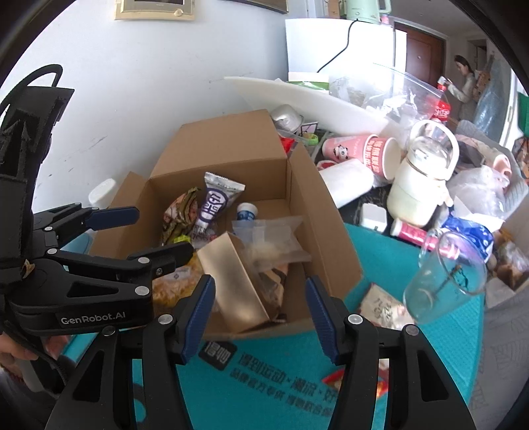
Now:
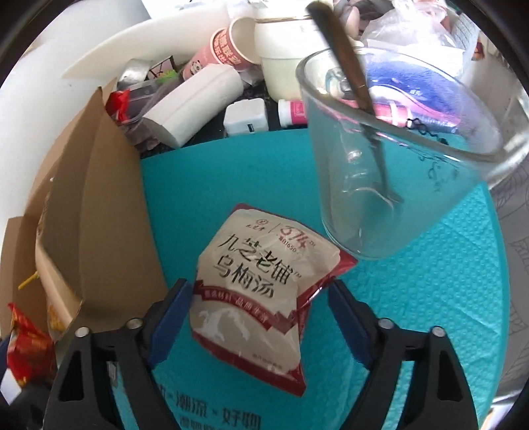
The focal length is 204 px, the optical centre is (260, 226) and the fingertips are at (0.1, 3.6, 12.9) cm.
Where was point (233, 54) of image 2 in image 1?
[378, 165]
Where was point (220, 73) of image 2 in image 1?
[365, 175]
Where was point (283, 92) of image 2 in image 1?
[399, 213]
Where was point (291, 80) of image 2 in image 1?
[407, 209]
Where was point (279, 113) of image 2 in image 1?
[394, 226]
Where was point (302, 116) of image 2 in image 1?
[406, 235]
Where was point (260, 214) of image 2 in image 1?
[383, 291]
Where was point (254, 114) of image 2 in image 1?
[381, 221]
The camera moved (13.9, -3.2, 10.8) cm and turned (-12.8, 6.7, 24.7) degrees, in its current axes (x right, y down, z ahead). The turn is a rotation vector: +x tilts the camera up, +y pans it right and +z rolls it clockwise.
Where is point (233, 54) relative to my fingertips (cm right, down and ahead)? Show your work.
In image 1: (378, 165)
Lens distortion: too large to triangulate
Depth by eye ~ 19.2 cm
Right of the camera ~ -3.5 cm
Down from the camera ~ -22.2 cm
Offset = (right, down, depth) - fingertips = (-3.5, -22.2, 19.2) - (0.1, 3.6, 12.9) = (-3.6, -25.8, 6.3) cm
Is that point where the fingertips would close? no
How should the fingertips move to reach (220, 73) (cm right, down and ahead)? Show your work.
In image 1: (365, 175)
Lens distortion: too large to triangulate
Depth by eye ~ 21.0 cm
Right of the camera ~ -5.2 cm
Down from the camera ~ -20.0 cm
Offset = (right, down, depth) - fingertips = (-5.2, -20.0, 21.0) - (0.1, 3.6, 12.9) = (-5.3, -23.6, 8.1) cm
Is that point where the fingertips would close? no
